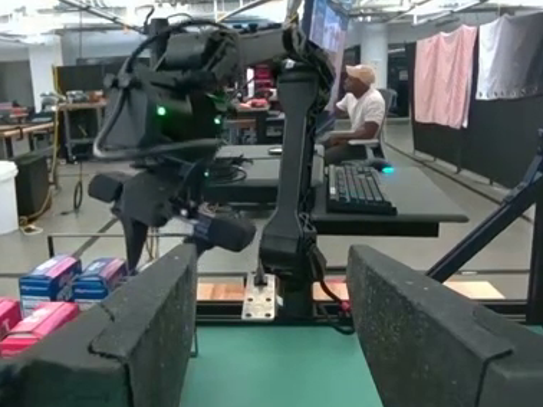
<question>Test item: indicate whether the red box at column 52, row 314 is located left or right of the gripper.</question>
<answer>My answer: left.</answer>
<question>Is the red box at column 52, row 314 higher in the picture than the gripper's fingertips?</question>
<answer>No.</answer>
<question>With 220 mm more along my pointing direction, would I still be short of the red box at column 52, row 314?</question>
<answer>yes</answer>
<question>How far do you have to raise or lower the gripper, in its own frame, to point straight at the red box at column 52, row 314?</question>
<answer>Go 210 mm down.</answer>
